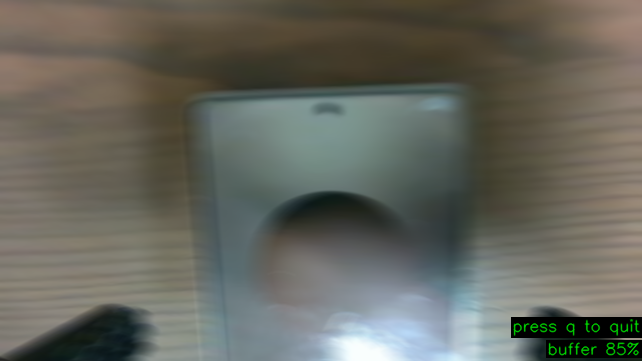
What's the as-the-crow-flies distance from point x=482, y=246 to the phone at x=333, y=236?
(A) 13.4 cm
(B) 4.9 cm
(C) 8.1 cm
(B)
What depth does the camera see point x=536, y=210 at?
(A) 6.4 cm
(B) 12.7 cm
(B)
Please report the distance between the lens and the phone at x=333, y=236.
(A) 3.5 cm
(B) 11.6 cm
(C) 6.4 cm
(B)
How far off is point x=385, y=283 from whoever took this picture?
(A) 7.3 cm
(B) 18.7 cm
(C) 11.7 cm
(C)
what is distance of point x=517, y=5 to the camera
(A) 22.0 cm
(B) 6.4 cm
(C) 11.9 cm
(C)
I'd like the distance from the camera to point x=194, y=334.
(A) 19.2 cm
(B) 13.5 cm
(B)
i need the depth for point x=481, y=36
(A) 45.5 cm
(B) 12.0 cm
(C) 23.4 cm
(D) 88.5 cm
(B)
